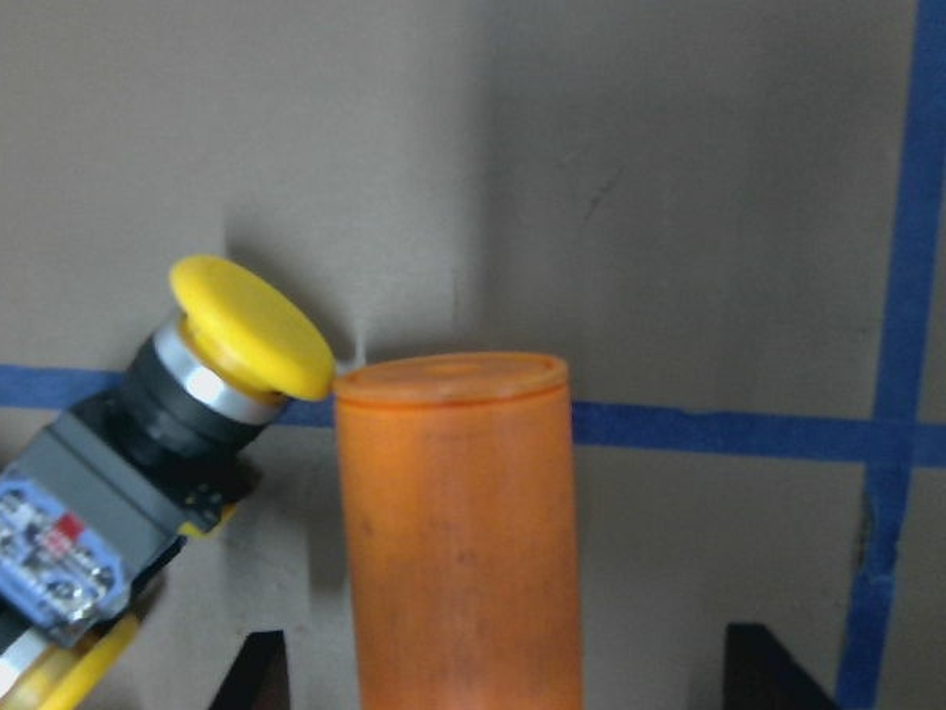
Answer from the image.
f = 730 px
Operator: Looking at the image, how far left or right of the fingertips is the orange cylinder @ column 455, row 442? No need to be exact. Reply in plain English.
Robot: For the orange cylinder @ column 455, row 442: 0.01 metres to the left.
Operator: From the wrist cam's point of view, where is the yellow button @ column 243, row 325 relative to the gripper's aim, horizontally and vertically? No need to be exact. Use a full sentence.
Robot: Move 0.05 metres to the left and 0.07 metres up to align with the yellow button @ column 243, row 325.
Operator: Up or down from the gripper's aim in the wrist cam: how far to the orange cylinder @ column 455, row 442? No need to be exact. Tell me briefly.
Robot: Jog 0.05 metres up.
